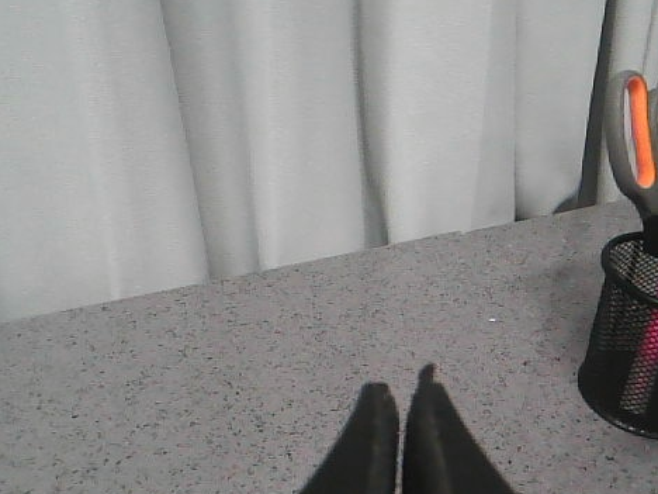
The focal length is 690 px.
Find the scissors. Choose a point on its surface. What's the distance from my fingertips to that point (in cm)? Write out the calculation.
Where the fingertips would meet: at (402, 432), depth: about 11.6 cm
Scissors: at (648, 186), depth: about 37.8 cm
Ahead = object depth - fingertip depth = 37.8 - 11.6 = 26.2 cm
Right of the fingertips: about 13.3 cm
Down from the fingertips: about -6.0 cm
Straight-line distance = sqrt(ahead^2 + right^2 + down^2) = sqrt(26.2^2 + 13.3^2 + (-6.0)^2) = 30.0 cm
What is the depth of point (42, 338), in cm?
46.0
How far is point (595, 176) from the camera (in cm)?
70.6
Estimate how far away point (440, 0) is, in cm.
50.0
